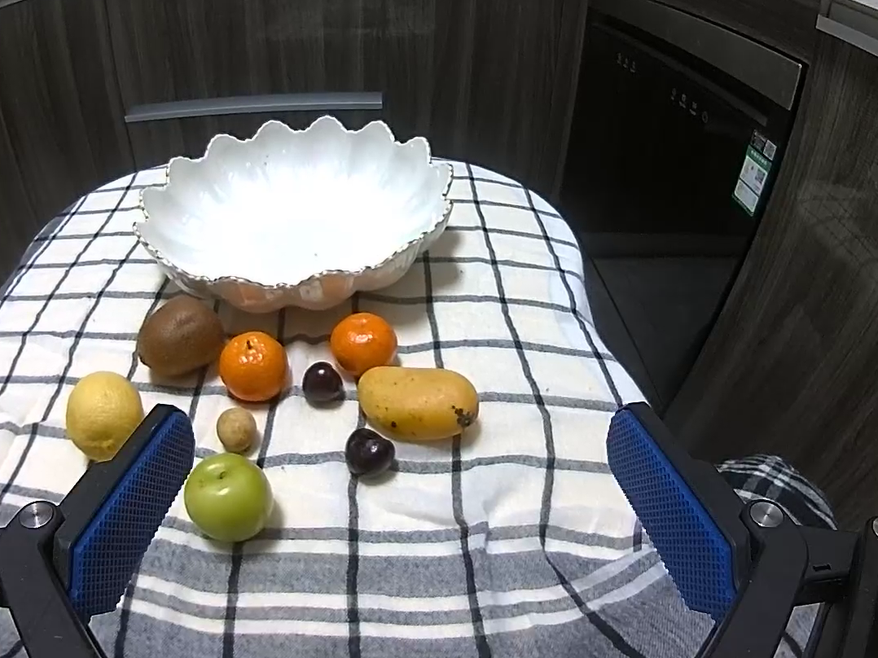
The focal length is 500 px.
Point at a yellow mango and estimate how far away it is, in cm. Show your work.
Position in the image: (412, 403)
Edge pixels: (359, 403), (477, 403)
Size in pixels = 477 − 359 = 118 px
True size ≈ 7.2 cm
Distance from the camera = focal length × true size / size in pixels = 500 × 7.2 / 118 = 30.5 cm
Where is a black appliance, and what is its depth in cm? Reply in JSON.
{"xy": [683, 109], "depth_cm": 56.6}
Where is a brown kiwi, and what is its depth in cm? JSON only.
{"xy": [181, 337], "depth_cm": 31.5}
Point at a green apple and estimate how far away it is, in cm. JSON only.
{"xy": [226, 491], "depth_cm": 22.2}
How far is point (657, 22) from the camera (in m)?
0.60
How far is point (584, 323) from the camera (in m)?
0.39
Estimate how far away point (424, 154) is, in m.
0.49
